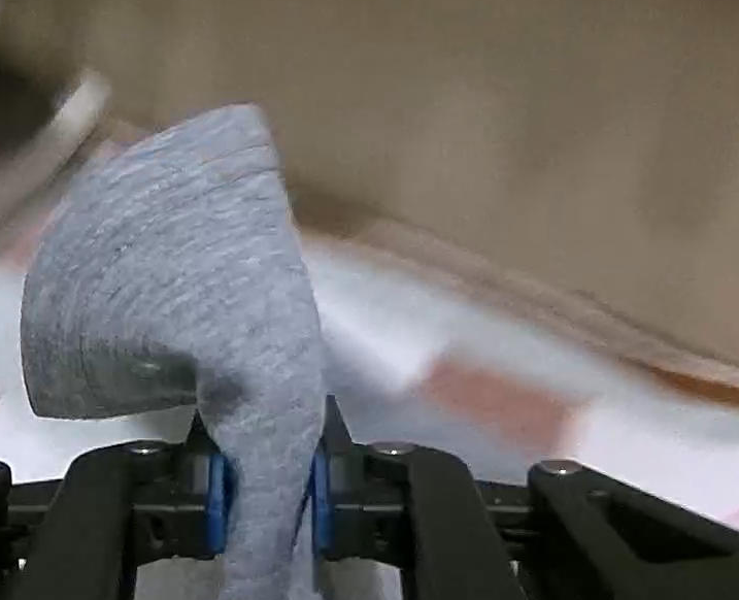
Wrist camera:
the spot at x=738, y=502 depth estimate: 0.288 metres.
the spot at x=418, y=218 z-depth: 0.368 metres.
more distant of the spot at x=454, y=47 / the spot at x=155, y=453: The spot at x=454, y=47.
estimated depth of the spot at x=19, y=132: 0.352 metres.
Euclidean distance the spot at x=454, y=47 to the spot at x=127, y=98: 0.188 metres.
depth at the spot at x=127, y=98: 0.398 metres.
